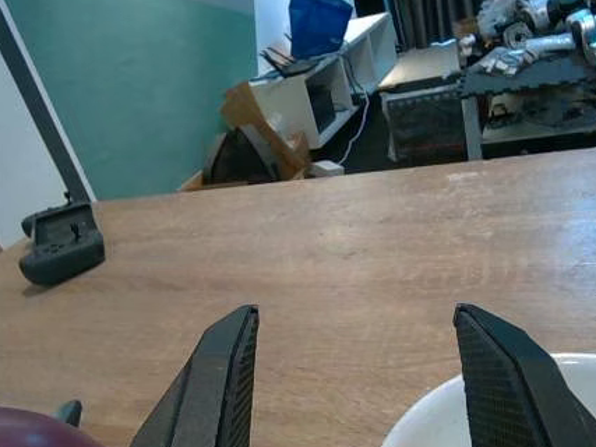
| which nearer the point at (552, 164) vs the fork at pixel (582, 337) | Not in view |
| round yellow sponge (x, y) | No round yellow sponge visible |
